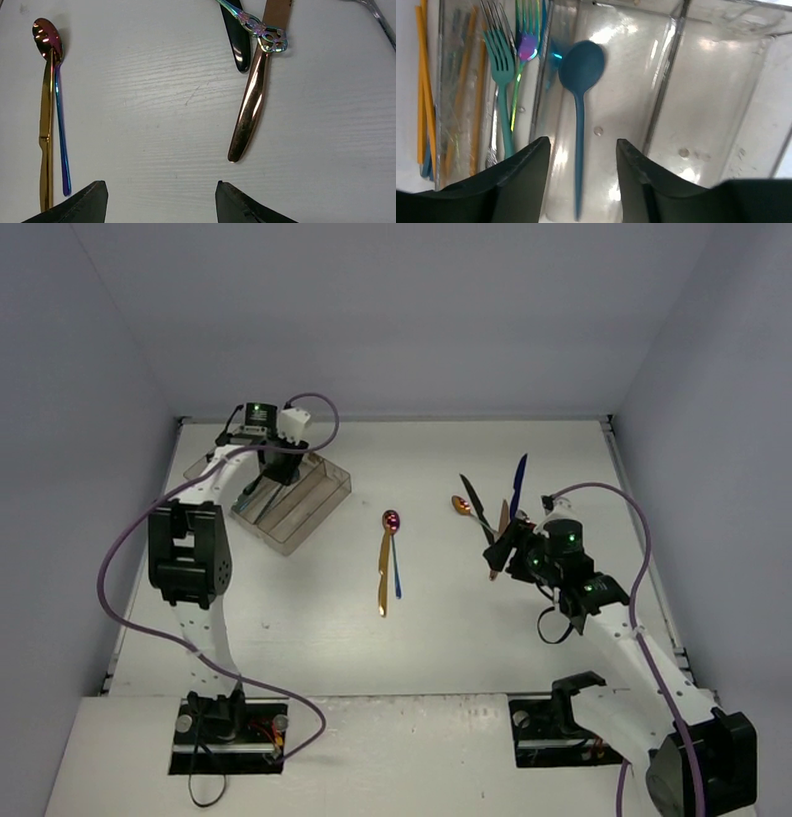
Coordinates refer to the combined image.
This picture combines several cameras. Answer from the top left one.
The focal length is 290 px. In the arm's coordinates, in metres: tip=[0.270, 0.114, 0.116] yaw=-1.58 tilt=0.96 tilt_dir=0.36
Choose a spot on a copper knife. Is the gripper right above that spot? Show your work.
Copper knife: at (254, 93)
Where the gripper would land: (223, 172)
Gap right in the image ≈ 0.027 m
Gap up in the image ≈ 0.065 m
Image right, in the arm's axes = (cos(yaw), sin(yaw)) = (cos(-1.58), sin(-1.58)) = (-0.009, -1.000)
Image up, in the arm's axes = (-sin(yaw), cos(yaw)) = (1.000, -0.009)
Move = gap right × image right + gap up × image up = 0.027 × (-0.009, -1.000) + 0.065 × (1.000, -0.009) = (0.065, -0.028) m
Goal = tip + move = (0.270, 0.114) + (0.065, -0.028) = (0.335, 0.086) m
Distance to move = √(0.065² + (-0.028)²) = 0.071 m
Lined up (within 0.02 m)? 0.071 ≥ 0.02, so no
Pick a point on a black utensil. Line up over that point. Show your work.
Black utensil: at (231, 24)
Where the gripper would land: (223, 172)
Gap right in the image ≈ 0.011 m
Gap up in the image ≈ 0.125 m
Image right, in the arm's axes = (cos(yaw), sin(yaw)) = (cos(-1.58), sin(-1.58)) = (-0.009, -1.000)
Image up, in the arm's axes = (-sin(yaw), cos(yaw)) = (1.000, -0.009)
Move = gap right × image right + gap up × image up = 0.011 × (-0.009, -1.000) + 0.125 × (1.000, -0.009) = (0.125, -0.012) m
Goal = tip + move = (0.270, 0.114) + (0.125, -0.012) = (0.395, 0.102) m
Distance to move = √(0.125² + (-0.012)²) = 0.126 m
Lined up already (within 0.02 m)? 0.126 ≥ 0.02, so no
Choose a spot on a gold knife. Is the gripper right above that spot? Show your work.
Gold knife: at (45, 141)
Where the gripper would land: (223, 172)
Gap right in the image ≈ -0.219 m
Gap up in the image ≈ 0.032 m
Image right, in the arm's axes = (cos(yaw), sin(yaw)) = (cos(-1.58), sin(-1.58)) = (-0.009, -1.000)
Image up, in the arm's axes = (-sin(yaw), cos(yaw)) = (1.000, -0.009)
Move = gap right × image right + gap up × image up = -0.219 × (-0.009, -1.000) + 0.032 × (1.000, -0.009) = (0.034, 0.219) m
Goal = tip + move = (0.270, 0.114) + (0.034, 0.219) = (0.304, 0.333) m
Distance to move = √(0.034² + 0.219²) = 0.222 m
Lined up (within 0.02 m)? 0.222 ≥ 0.02, so no
